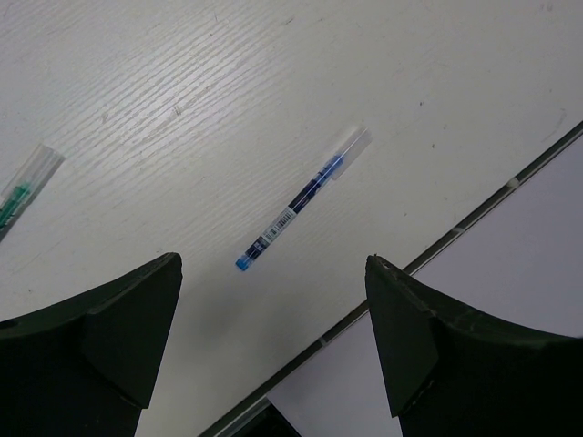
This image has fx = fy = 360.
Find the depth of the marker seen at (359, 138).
27.7 cm.
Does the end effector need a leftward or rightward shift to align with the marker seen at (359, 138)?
Right.
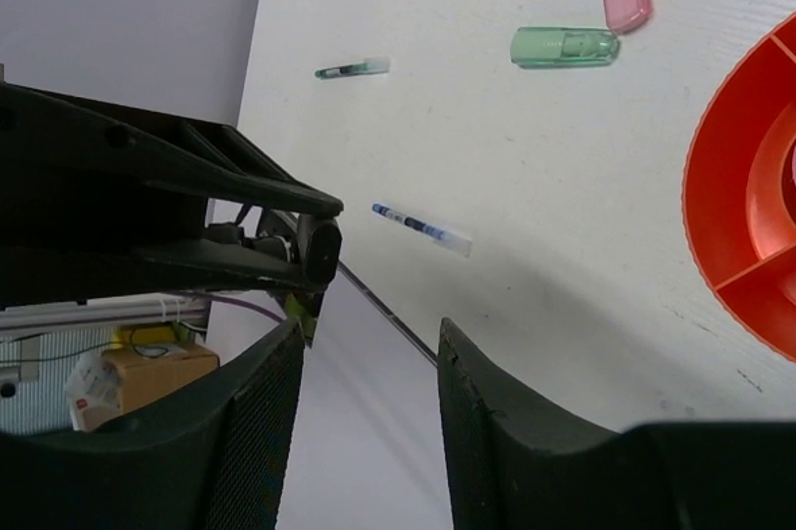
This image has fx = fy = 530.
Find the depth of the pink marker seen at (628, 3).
33.5 cm.
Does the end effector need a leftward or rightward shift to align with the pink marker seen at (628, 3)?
Right.
